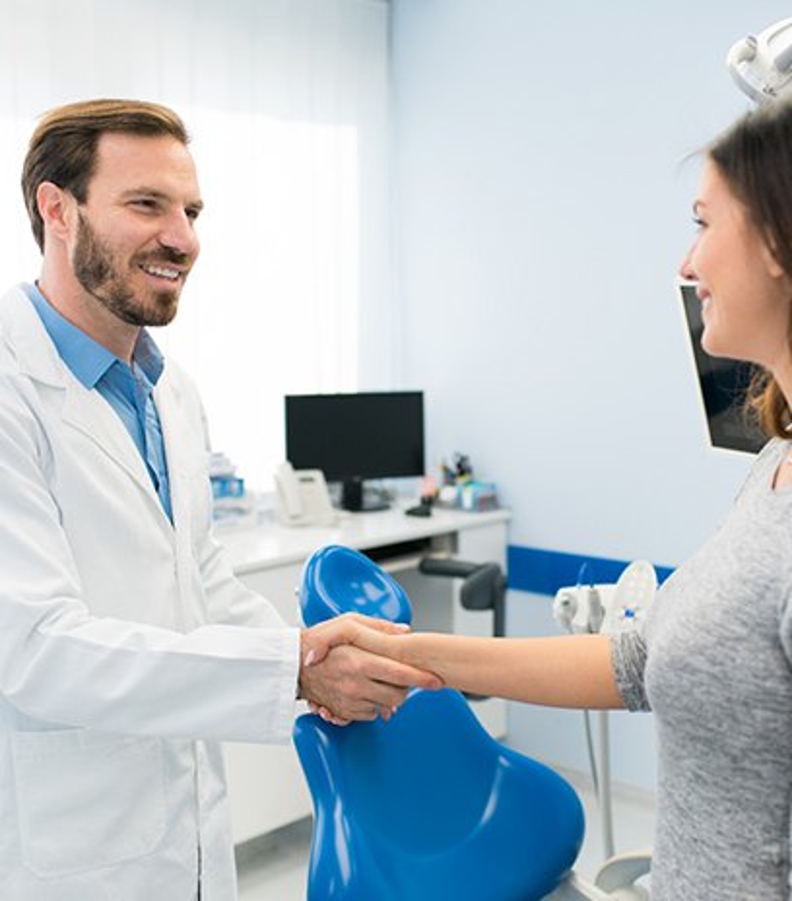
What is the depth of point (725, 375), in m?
2.045
